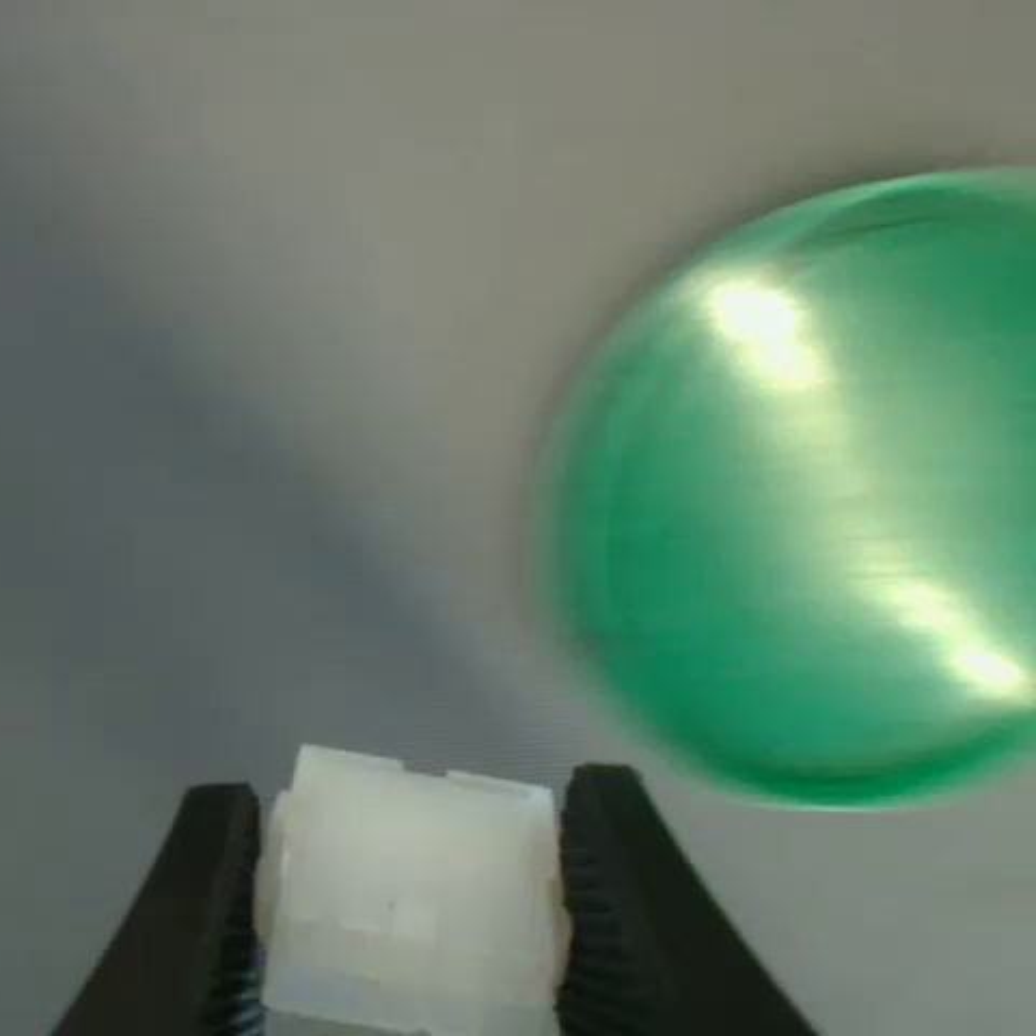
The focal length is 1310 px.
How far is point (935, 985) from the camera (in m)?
0.20
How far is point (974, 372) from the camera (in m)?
0.18
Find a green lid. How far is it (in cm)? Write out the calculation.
Pixel: (788, 529)
Edge pixels: (786, 210), (786, 797)
Span in pixels = 797 - 210 = 587 px
Real span ≈ 8.3 cm
Depth = focal length * real span / span in pixels = 1310 * 8.3 / 587 = 18.5 cm
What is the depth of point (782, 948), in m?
0.20
